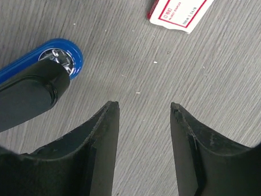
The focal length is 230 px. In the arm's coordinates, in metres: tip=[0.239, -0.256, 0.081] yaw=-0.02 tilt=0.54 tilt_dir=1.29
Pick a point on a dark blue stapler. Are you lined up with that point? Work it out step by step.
Dark blue stapler: at (22, 87)
Spot straight below the gripper: (133, 73)
Error right in the image ~ -0.072 m
Error up in the image ~ 0.018 m (as if seen from straight overhead; perspective puts the point's pixel below the landing spot)
Image right, in the arm's axes = (cos(yaw), sin(yaw)) = (cos(-0.02), sin(-0.02)) = (1.000, -0.020)
Image up, in the arm's axes = (-sin(yaw), cos(yaw)) = (0.020, 1.000)
Move = error right * image right + error up * image up = -0.072 * (1.000, -0.020) + 0.018 * (0.020, 1.000) = (-0.072, 0.019) m
Target = tip + move = (0.239, -0.256) + (-0.072, 0.019) = (0.167, -0.237) m
Length of the move = sqrt((-0.072)**2 + 0.019**2) = 0.074 m
Lined up (within 0.02 m)? 0.074 >= 0.02, so no
